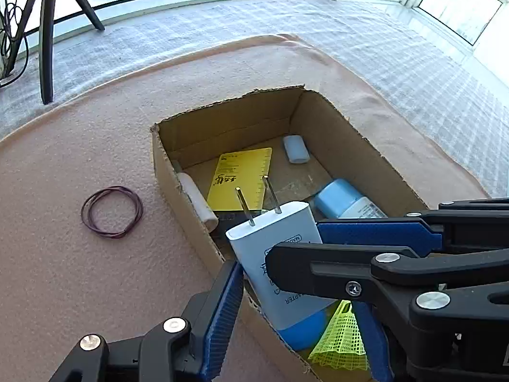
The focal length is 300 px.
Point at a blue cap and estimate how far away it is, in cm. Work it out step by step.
Location: (339, 193)
Endpoints: (321, 211), (351, 184)
Size in pixels = √((351 − 321)² + (211 − 184)²) = 40 px
True size ≈ 3.8 cm
Depth = focal length × true size / size in pixels = 300 × 3.8 / 40 = 28.5 cm
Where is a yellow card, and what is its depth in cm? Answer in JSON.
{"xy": [241, 169], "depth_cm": 26.2}
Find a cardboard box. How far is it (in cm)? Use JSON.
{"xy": [254, 119], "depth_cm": 28.0}
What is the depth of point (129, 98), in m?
0.289
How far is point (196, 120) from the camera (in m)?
0.228
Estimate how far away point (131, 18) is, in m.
0.396
